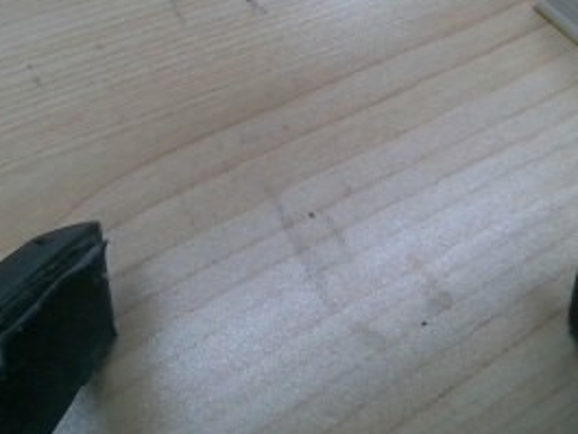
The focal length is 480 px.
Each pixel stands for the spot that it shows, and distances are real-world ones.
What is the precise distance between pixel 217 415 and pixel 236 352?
0.012m

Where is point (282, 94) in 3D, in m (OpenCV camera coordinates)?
(-0.002, -0.032, 0.122)

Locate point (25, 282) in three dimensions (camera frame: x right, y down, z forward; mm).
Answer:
(-37, 9, 66)

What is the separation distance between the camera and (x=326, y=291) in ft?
0.330

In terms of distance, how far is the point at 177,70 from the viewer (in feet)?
0.414

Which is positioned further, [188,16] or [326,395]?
[188,16]

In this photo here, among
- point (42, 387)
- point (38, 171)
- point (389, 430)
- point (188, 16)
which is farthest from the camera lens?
point (188, 16)

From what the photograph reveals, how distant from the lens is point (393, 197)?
110mm

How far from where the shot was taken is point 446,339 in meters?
0.096

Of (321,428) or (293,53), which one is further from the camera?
(293,53)

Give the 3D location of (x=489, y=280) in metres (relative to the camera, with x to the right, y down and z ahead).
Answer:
(0.043, 0.014, 0.101)

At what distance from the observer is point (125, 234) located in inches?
4.19

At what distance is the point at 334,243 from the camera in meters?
0.105

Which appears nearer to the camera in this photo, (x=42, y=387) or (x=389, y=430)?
(x=42, y=387)

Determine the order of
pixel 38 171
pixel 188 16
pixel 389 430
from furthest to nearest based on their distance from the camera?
pixel 188 16 > pixel 38 171 > pixel 389 430

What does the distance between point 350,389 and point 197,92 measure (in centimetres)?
8.1

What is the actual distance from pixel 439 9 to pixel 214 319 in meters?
0.107

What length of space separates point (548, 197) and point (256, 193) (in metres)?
0.068

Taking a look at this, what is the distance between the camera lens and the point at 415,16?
0.440 ft

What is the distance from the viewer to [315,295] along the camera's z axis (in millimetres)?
100

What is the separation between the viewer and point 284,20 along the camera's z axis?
0.134 m

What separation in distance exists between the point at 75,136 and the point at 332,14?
78 millimetres
